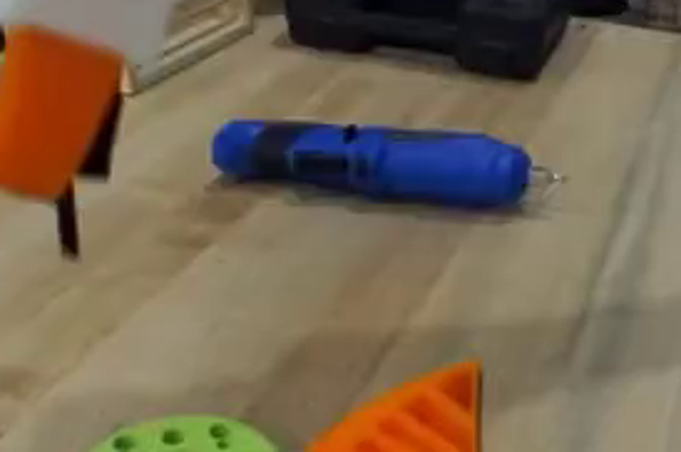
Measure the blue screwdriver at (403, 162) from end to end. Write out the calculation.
Actual size ≈ 20.6 cm
Opposite edges: (215, 140), (531, 178)
Size in pixels = sqrt((531 - 215)^2 + (178 - 140)^2) = 318 px
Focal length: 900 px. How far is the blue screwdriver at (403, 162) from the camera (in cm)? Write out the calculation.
Depth = focal length * actual size / size in pixels = 900 * 20.6 / 318 = 58.3 cm
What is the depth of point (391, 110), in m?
0.714
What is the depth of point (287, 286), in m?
0.510
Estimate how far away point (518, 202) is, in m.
0.607
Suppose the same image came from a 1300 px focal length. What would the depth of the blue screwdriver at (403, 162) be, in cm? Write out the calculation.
Depth = focal length * actual size / size in pixels = 1300 * 20.6 / 318 = 84.2 cm
